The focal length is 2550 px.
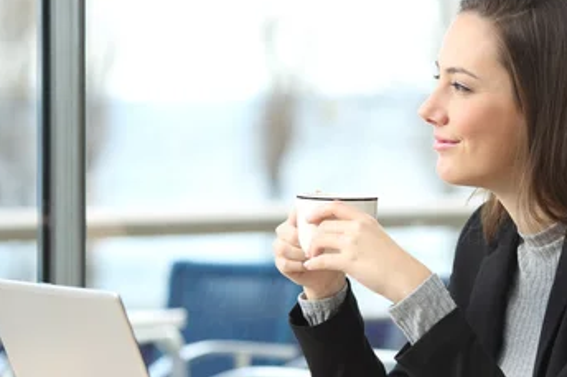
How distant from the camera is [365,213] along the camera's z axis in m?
2.70

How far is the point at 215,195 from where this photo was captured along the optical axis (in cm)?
660

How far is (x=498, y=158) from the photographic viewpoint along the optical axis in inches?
123

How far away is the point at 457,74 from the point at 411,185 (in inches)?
142

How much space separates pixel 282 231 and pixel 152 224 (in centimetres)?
366

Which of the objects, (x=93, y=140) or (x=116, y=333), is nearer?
(x=116, y=333)

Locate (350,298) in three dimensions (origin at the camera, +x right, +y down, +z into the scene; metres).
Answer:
(0.08, 0.14, 3.14)

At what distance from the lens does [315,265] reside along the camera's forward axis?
270 centimetres

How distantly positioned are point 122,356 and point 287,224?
2.01 ft

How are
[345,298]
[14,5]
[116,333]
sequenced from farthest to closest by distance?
[14,5] > [345,298] > [116,333]

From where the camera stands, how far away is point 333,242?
2.69 meters

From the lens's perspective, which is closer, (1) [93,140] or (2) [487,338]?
(2) [487,338]

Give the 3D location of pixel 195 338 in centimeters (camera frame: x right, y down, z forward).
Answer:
(-23, 39, 663)

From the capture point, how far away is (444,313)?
271cm

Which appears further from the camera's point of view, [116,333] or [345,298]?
[345,298]

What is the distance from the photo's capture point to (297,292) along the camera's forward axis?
664 cm

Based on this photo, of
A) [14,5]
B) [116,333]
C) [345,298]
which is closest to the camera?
[116,333]

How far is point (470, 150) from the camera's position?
3117mm

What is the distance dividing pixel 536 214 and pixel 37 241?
325cm

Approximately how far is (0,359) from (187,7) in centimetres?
101

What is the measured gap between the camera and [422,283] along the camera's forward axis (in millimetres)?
2693

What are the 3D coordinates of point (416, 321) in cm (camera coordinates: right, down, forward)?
(14, 14, 269)

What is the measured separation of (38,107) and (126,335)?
4.01 meters
